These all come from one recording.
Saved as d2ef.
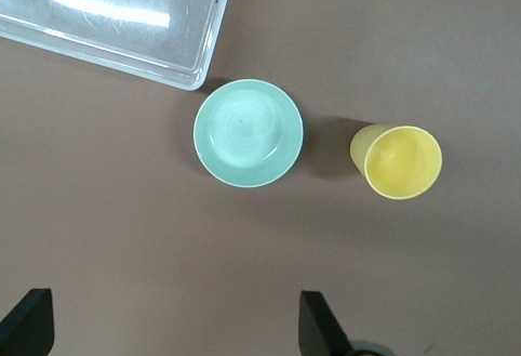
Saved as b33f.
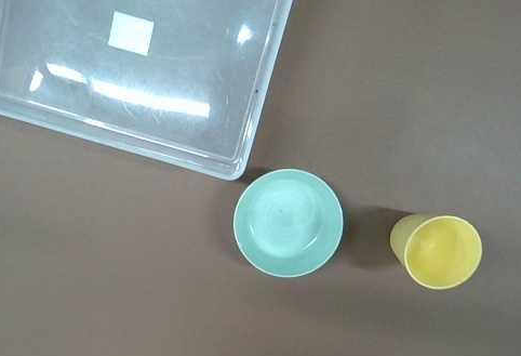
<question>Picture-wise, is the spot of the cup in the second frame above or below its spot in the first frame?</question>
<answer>below</answer>
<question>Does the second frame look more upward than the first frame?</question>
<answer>yes</answer>
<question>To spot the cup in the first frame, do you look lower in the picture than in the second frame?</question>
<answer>no</answer>
